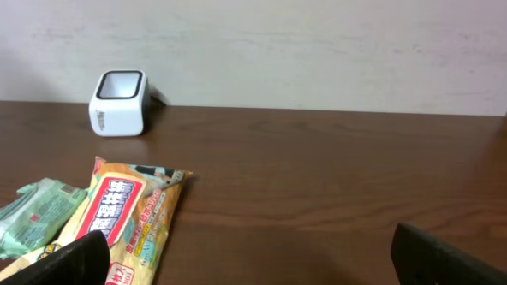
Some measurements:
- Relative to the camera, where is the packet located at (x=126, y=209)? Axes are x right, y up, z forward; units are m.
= (-0.115, -0.055, 0.269)
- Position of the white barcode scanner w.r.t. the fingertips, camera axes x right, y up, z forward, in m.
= (-0.208, 0.125, 0.372)
